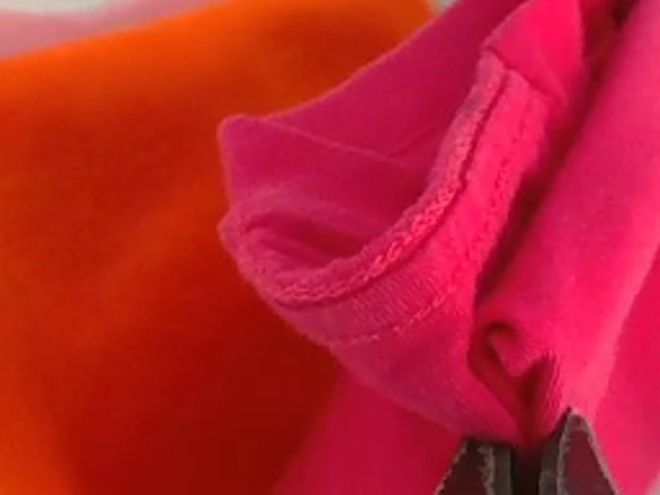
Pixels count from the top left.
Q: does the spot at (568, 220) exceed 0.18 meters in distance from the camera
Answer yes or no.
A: No
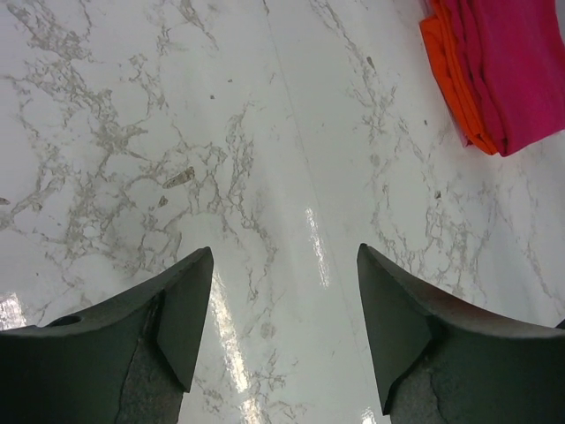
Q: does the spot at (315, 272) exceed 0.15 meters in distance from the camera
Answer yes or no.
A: Yes
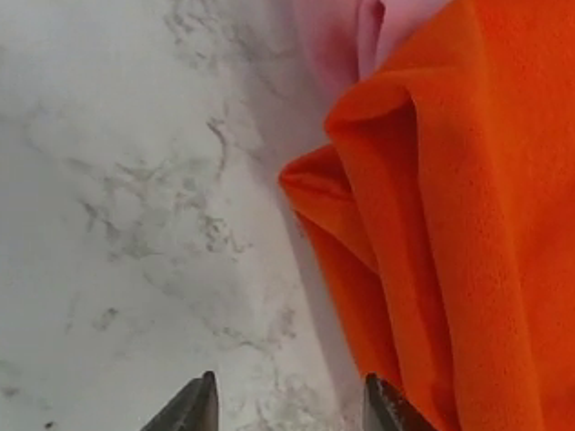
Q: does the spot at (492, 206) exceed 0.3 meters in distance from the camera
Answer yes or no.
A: No
